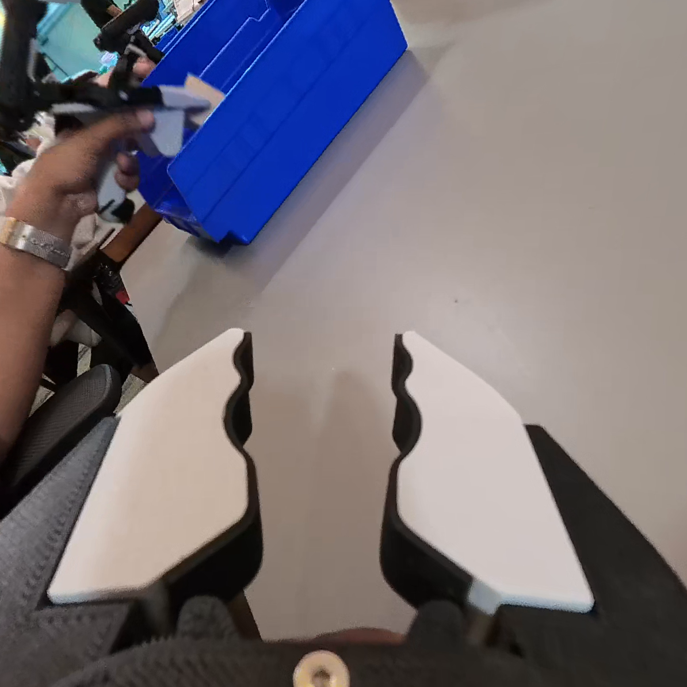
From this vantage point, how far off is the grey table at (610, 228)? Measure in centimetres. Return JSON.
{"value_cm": 22}
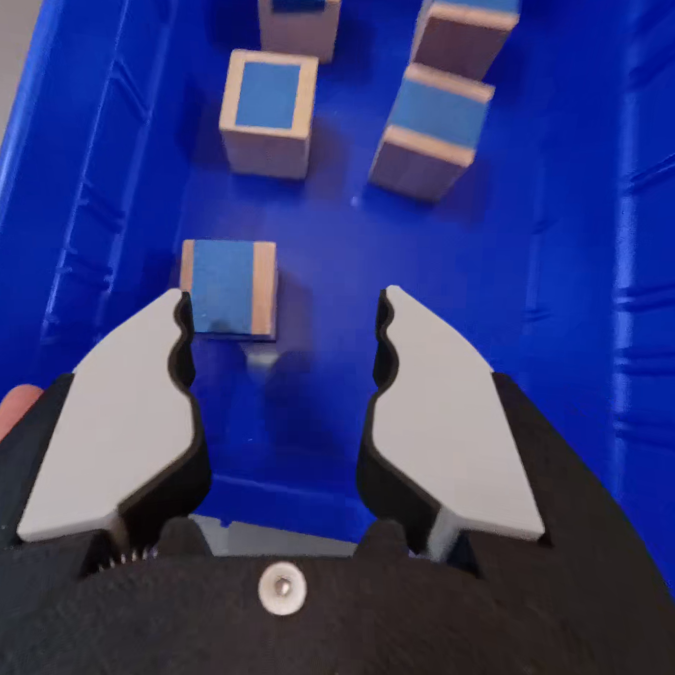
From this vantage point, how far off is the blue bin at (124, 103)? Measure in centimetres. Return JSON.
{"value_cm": 13}
